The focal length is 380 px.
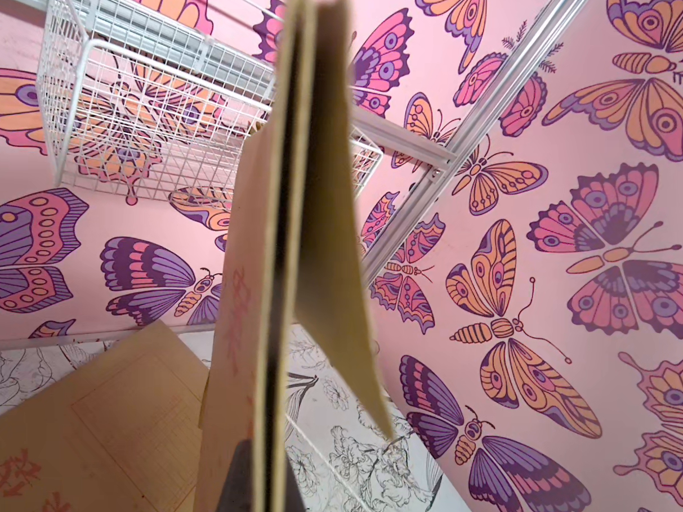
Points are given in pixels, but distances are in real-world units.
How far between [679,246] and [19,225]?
81.8 centimetres

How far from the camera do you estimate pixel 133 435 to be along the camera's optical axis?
423 mm

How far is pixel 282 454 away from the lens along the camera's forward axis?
0.077 meters

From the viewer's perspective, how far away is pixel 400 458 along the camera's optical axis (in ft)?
2.272

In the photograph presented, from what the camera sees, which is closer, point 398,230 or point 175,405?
point 175,405

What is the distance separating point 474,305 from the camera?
758mm

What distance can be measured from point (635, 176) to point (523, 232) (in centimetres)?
15.2

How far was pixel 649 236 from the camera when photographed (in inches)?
24.53

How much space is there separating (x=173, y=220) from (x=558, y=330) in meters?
0.610

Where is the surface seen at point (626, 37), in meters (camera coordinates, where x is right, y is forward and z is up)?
(0.403, 0.652, 0.300)

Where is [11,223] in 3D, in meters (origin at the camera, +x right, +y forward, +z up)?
(-0.349, 0.340, 0.032)

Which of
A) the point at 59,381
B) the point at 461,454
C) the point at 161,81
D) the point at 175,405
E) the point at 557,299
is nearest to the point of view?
the point at 161,81

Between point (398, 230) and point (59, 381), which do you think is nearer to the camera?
point (59, 381)

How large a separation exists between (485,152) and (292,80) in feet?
2.479

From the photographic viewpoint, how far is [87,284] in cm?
44.4

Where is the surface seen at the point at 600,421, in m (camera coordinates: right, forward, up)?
(0.362, 0.646, -0.224)

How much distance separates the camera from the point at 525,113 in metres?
0.726

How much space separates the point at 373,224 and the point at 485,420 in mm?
386

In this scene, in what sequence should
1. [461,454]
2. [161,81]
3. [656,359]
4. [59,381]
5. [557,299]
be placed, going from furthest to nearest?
[461,454], [557,299], [656,359], [59,381], [161,81]

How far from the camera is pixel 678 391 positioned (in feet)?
1.966

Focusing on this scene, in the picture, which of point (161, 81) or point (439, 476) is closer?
point (161, 81)

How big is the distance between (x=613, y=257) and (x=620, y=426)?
0.223 meters

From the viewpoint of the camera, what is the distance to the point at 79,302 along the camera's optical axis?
0.452 metres
